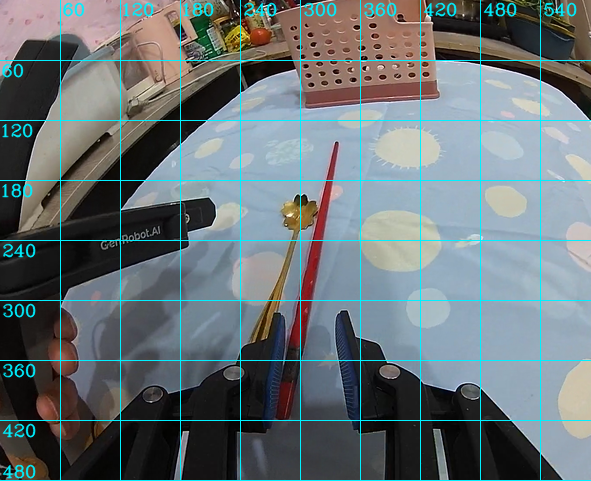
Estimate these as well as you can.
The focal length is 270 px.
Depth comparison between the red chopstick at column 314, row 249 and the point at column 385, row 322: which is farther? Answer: The red chopstick at column 314, row 249.
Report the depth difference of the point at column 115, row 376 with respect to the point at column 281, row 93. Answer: -26.4 cm.
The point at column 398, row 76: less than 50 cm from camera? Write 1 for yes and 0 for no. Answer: 1
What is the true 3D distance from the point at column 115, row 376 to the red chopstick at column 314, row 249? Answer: 18.7 cm.
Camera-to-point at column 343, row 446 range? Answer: 9.8 cm.
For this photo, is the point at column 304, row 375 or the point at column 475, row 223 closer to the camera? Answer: The point at column 304, row 375.
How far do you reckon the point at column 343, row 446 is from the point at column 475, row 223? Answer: 15.8 cm.
